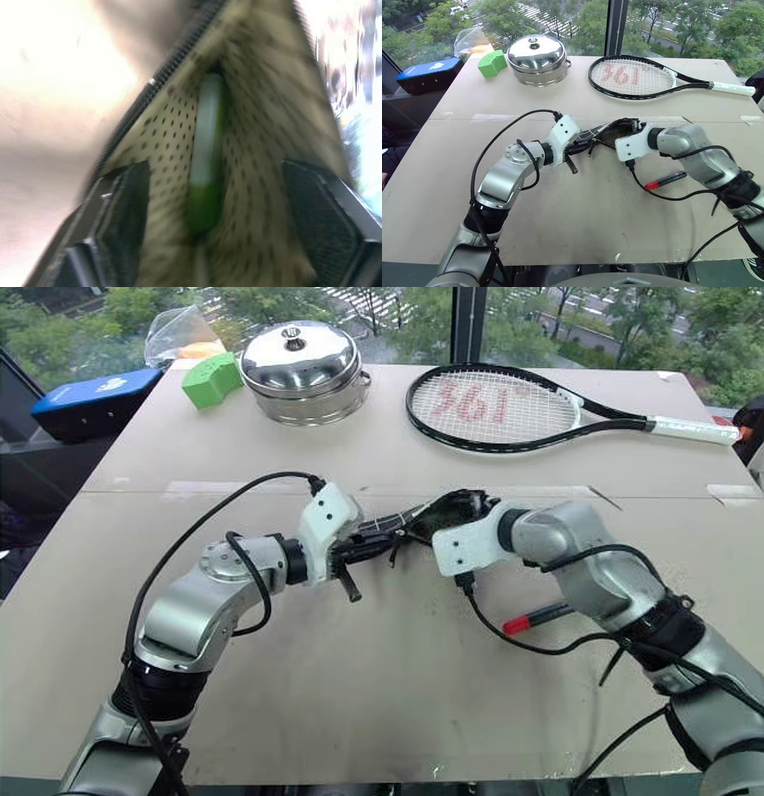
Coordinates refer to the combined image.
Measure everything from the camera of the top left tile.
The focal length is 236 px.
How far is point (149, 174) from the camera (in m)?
0.101
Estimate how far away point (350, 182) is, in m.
0.072
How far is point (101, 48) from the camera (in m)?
0.104
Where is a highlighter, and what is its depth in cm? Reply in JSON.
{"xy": [205, 149], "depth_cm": 13.5}
